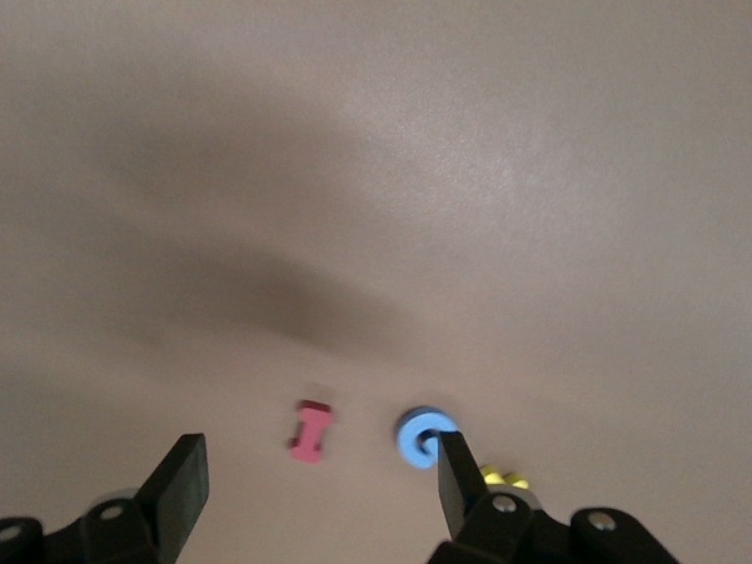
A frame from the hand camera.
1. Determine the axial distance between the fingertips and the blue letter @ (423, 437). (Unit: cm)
8.6 centimeters.
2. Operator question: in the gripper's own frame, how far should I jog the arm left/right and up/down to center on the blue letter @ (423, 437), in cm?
4.8 centimeters right, 3.8 centimeters down.
